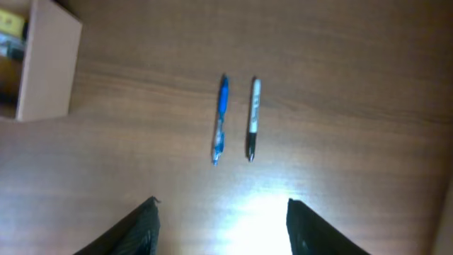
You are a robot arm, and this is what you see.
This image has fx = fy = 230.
Prompt: lateral delta fingertips to the blue-capped marker at x=219, y=139
(Unit: cm)
Response: Left by 1.0 centimeters.

Prompt: Along the gripper's pointing direction, how far is the fingertip plane from the blue-capped marker at x=219, y=139?
A) 15.4 centimeters B) 45.1 centimeters C) 26.4 centimeters
Response: C)

